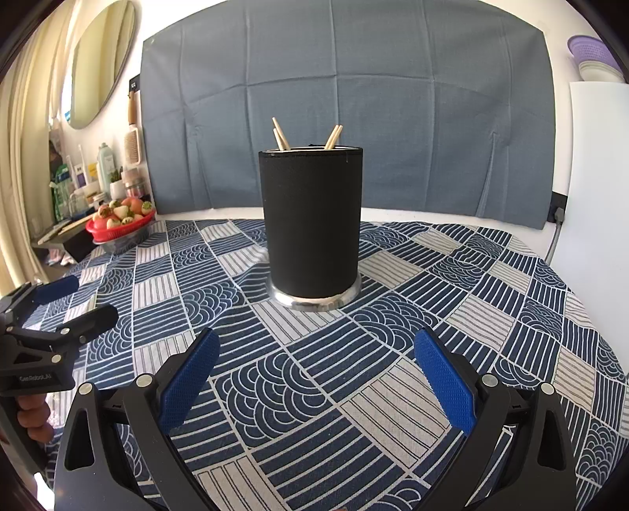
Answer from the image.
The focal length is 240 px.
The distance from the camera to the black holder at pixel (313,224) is 21.5 centimetres.
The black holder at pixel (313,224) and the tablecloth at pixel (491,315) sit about 23.0 centimetres from each other.
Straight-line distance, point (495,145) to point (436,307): 44.4 centimetres.
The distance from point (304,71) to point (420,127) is 27.4 centimetres.
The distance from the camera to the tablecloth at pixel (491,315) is 22.2 centimetres.
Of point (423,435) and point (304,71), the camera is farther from point (304,71).
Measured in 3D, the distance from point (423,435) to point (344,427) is 5.8 centimetres.
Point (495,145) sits 38.6 centimetres from the camera.
